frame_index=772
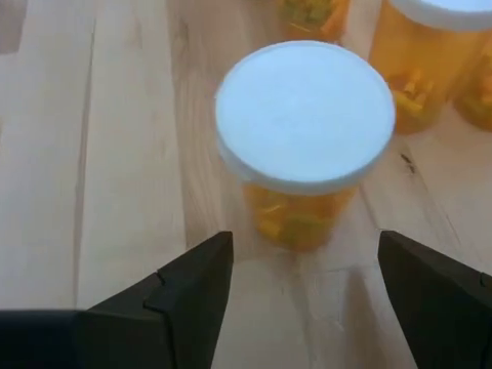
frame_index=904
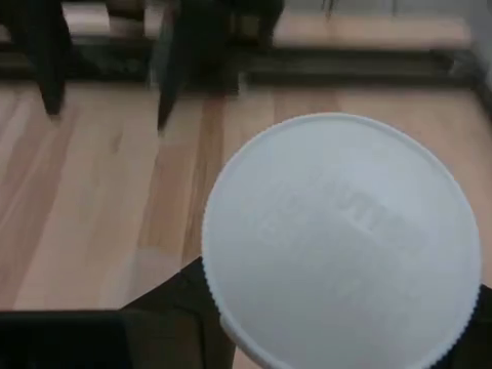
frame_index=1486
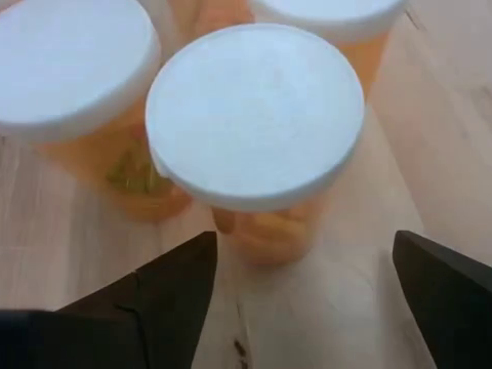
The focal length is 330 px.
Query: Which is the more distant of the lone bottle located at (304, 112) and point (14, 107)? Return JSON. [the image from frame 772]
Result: {"result": "point (14, 107)"}
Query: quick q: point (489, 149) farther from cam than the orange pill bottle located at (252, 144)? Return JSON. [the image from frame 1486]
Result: {"result": true}
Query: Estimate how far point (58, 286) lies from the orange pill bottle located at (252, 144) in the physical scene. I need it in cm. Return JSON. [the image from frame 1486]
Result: {"result_cm": 10.2}
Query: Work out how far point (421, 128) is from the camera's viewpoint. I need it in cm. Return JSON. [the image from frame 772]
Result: {"result_cm": 14.9}
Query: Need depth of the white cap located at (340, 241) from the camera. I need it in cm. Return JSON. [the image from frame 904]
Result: {"result_cm": 5.8}
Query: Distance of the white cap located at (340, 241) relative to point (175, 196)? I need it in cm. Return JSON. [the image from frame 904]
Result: {"result_cm": 29.4}
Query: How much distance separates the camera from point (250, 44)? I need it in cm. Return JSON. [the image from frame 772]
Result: {"result_cm": 18.6}
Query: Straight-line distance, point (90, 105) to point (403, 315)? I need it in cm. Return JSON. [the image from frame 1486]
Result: {"result_cm": 11.1}
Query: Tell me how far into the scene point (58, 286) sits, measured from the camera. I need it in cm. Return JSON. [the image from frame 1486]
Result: {"result_cm": 12.5}
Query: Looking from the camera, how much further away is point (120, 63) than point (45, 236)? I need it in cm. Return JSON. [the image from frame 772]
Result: {"result_cm": 4.2}
